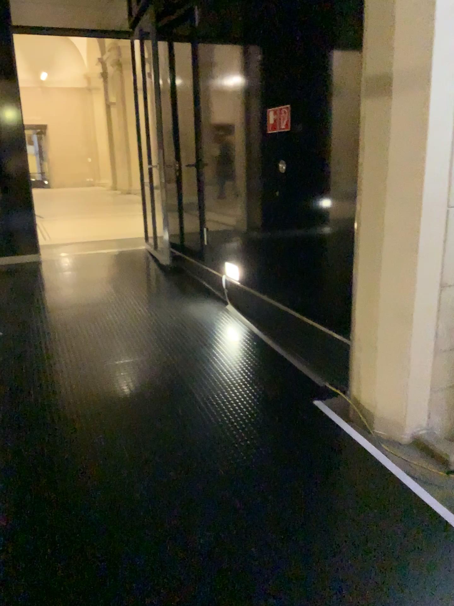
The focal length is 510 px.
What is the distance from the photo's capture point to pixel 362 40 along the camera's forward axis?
2.41m

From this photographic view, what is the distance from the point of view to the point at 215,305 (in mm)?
4523

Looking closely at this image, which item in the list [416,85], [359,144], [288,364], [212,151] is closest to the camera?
[416,85]

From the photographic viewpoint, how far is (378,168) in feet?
8.11

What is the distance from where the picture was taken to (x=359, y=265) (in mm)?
2678

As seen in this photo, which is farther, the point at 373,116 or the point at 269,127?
the point at 269,127

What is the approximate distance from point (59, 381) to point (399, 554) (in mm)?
2133

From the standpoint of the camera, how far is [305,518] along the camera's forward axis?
204 cm

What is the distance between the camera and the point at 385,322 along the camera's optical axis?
8.63 feet

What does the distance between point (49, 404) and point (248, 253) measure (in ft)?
6.58

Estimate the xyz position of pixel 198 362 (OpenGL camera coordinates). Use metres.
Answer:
(-0.19, -0.45, -3.43)

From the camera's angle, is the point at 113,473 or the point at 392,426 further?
the point at 392,426

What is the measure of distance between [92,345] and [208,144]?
216 centimetres

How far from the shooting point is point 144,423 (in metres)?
2.70

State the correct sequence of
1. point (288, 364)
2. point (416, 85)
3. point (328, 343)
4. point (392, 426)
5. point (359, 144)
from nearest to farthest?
point (416, 85)
point (359, 144)
point (392, 426)
point (328, 343)
point (288, 364)

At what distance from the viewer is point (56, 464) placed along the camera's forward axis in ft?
7.81

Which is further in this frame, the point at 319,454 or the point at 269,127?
the point at 269,127

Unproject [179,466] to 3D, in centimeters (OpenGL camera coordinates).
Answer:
(-22, -79, -236)

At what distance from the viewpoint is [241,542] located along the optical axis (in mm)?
1929

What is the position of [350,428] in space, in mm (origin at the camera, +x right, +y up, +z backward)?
(652, -694, -2658)

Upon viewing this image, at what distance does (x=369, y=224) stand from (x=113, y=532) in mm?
1840

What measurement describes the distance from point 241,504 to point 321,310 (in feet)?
4.81

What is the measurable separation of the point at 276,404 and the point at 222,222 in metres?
2.26
